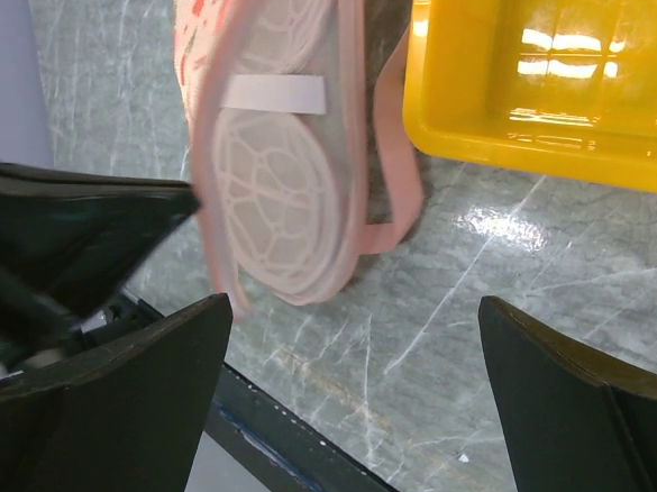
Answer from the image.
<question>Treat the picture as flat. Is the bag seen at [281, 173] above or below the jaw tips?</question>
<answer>Above</answer>
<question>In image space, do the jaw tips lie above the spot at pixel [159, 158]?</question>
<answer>No</answer>
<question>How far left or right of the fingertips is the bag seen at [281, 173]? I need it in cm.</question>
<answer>Left by 5.6 cm</answer>
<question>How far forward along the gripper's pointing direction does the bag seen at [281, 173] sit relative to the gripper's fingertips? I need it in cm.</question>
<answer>15.6 cm</answer>
